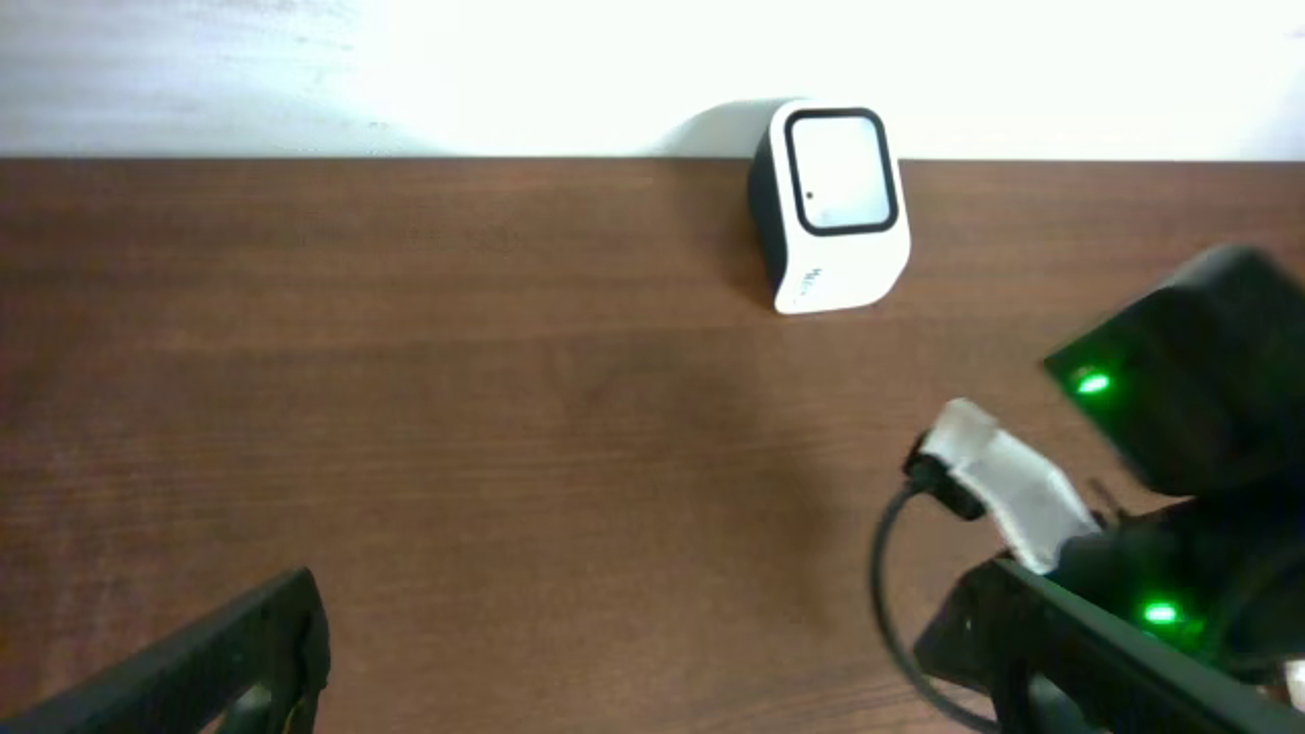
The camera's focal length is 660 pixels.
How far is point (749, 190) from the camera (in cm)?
50.6
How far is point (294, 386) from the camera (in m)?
0.405
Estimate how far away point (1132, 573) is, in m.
0.234
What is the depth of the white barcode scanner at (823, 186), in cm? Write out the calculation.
Real size ≈ 14.5 cm
Edge pixels: (806, 100), (847, 306)
Size in the image = √((847 - 806)² + (306 - 100)²) = 210 px
Distance = focal length × real size / size in the image = 660 × 14.5 / 210 = 45.6 cm
